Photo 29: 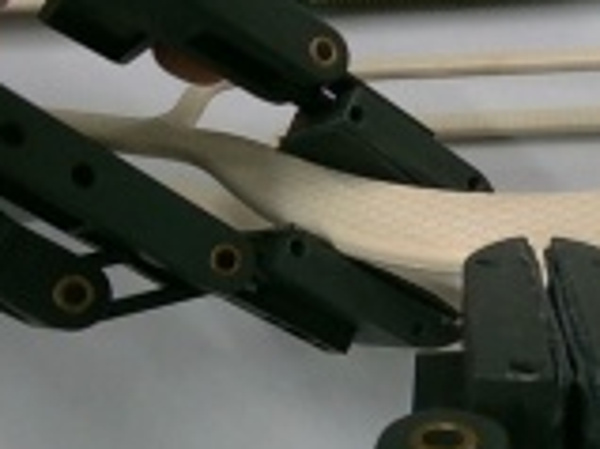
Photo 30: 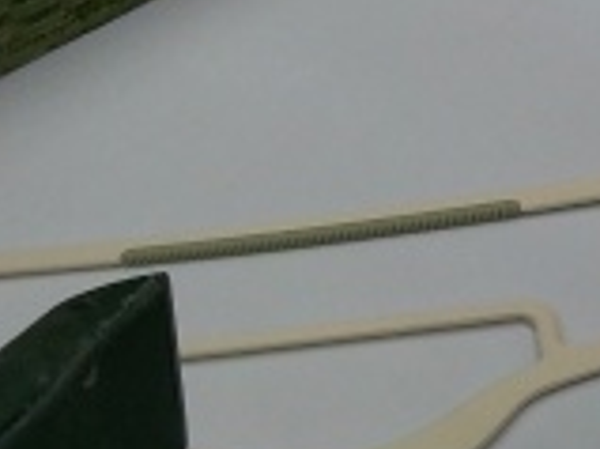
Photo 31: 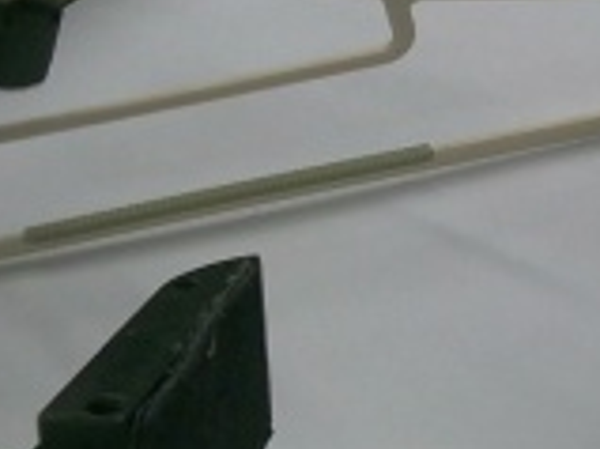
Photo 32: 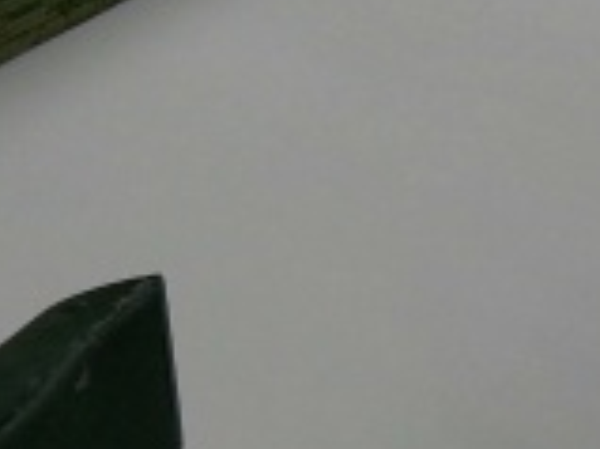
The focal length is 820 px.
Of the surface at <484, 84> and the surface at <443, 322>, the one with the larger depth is the surface at <484, 84>.
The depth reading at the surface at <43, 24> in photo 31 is 23.3 centimetres.
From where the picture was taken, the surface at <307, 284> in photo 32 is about 28.7 centimetres away.
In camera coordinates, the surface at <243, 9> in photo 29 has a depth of 13.6 centimetres.
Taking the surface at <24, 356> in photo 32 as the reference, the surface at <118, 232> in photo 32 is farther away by 25.4 centimetres.
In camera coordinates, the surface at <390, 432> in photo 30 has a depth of 23.7 centimetres.
